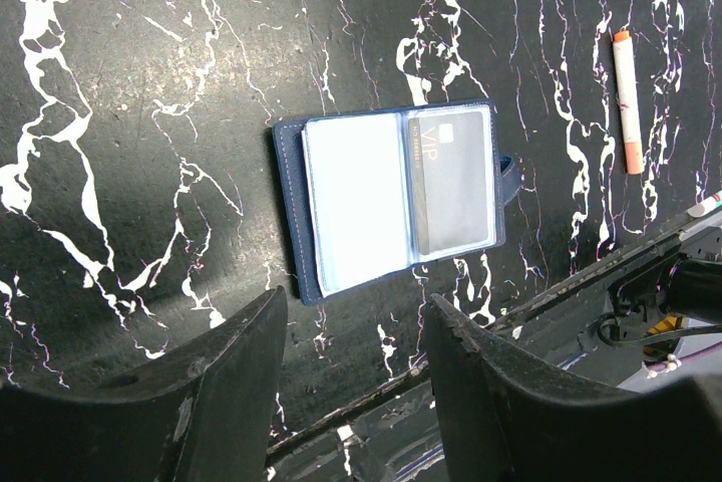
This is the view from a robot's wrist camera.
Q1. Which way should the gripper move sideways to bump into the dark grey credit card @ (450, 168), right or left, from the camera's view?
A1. right

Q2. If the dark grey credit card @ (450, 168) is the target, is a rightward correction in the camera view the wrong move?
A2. no

